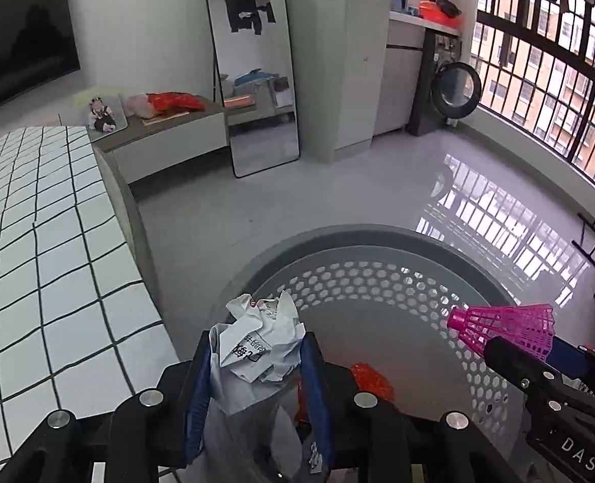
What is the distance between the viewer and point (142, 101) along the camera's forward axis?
1.164 meters

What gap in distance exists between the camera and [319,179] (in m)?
1.601

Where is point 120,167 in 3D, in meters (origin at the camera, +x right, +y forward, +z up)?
(-0.733, 1.133, 0.328)

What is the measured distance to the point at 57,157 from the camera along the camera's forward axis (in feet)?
0.993

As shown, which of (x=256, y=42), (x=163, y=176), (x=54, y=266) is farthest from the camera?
(x=163, y=176)

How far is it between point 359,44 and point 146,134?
1091 mm

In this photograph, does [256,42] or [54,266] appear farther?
[256,42]

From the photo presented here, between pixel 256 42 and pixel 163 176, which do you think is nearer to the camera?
pixel 256 42

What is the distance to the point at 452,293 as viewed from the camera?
10.77 inches

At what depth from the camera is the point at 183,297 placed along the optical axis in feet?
3.333

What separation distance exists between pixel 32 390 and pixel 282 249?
21.0 cm

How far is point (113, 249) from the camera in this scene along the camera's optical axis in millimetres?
198

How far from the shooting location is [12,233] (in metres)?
0.202

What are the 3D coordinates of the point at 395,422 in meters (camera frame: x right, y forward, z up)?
(0.026, 0.067, -0.045)

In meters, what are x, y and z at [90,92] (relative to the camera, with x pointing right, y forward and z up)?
(-0.868, 1.018, 0.678)

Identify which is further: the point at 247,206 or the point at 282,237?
the point at 247,206

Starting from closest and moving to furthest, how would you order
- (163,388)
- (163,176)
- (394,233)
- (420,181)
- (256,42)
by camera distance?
(163,388) → (394,233) → (256,42) → (163,176) → (420,181)

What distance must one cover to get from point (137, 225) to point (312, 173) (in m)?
1.460

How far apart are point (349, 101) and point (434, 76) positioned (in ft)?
2.977

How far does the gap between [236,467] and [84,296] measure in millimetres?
143

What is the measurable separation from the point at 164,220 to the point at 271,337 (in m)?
1.331

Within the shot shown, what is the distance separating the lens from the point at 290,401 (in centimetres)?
37.0

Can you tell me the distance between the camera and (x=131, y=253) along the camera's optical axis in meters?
0.198
